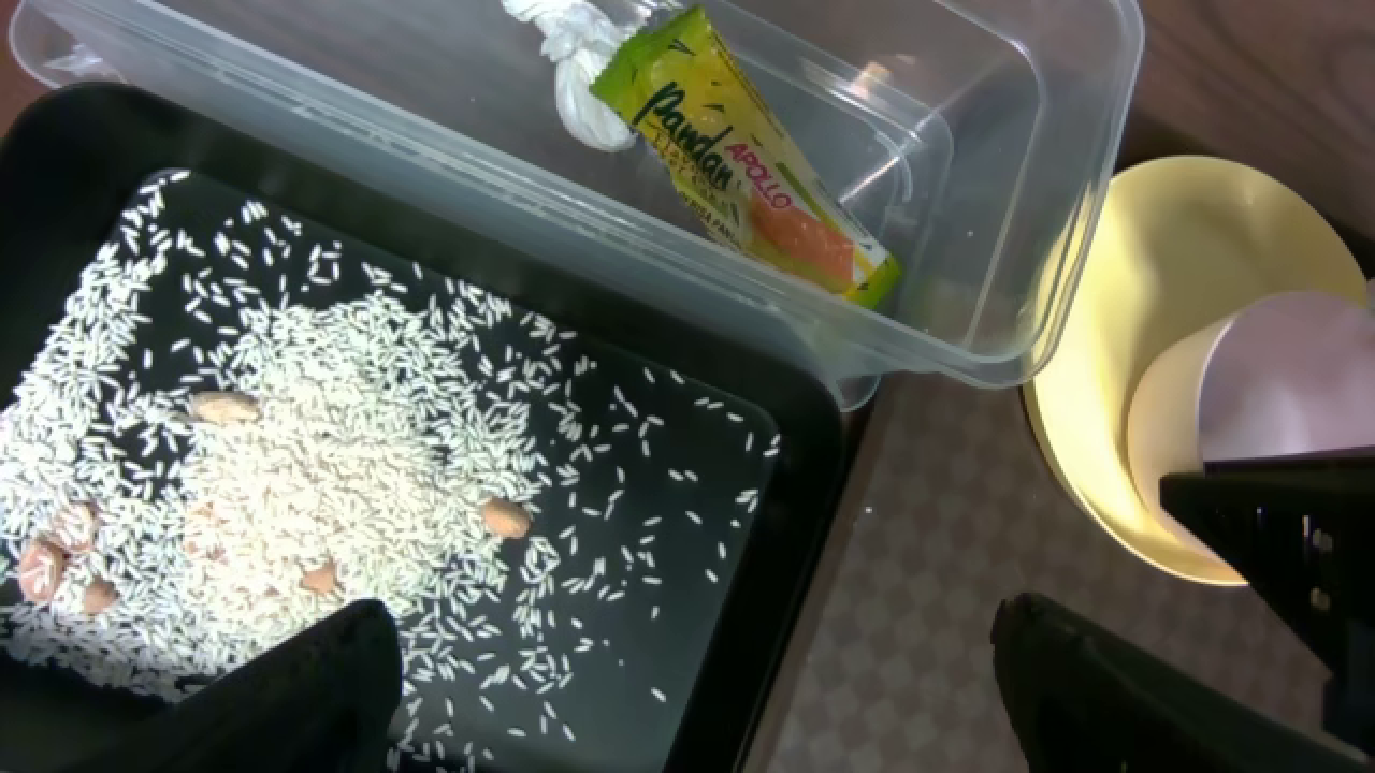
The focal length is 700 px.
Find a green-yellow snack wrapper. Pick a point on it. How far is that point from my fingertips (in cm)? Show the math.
Where the fingertips would meet: pixel (683, 633), depth ~ 9.5 cm
Green-yellow snack wrapper: pixel (740, 174), depth ~ 25.5 cm
Ahead = object depth - fingertip depth = 25.5 - 9.5 = 16.0 cm
Right of the fingertips ~ 1.9 cm
Down from the fingertips ~ -11.1 cm
Total distance = sqrt(ahead**2 + right**2 + down**2) = sqrt(16.0**2 + 1.9**2 + (-11.1)**2) = 19.6 cm
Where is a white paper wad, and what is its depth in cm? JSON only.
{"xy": [572, 52], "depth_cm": 25.2}
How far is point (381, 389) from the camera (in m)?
0.249
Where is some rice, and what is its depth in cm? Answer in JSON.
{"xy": [441, 499], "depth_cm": 24.9}
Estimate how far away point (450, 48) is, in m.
0.266
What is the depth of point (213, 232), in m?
0.243
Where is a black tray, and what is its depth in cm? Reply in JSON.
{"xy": [710, 580], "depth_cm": 26.6}
